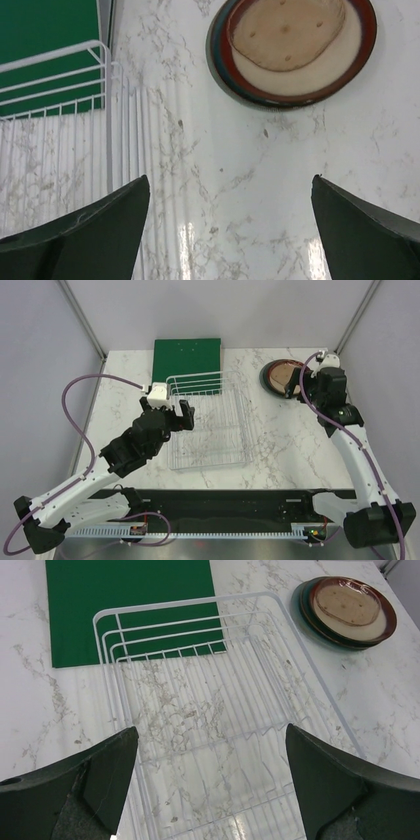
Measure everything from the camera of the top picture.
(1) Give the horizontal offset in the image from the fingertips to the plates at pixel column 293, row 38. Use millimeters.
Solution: 85 right
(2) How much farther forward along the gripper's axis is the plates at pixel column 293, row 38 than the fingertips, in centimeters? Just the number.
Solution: 27.8
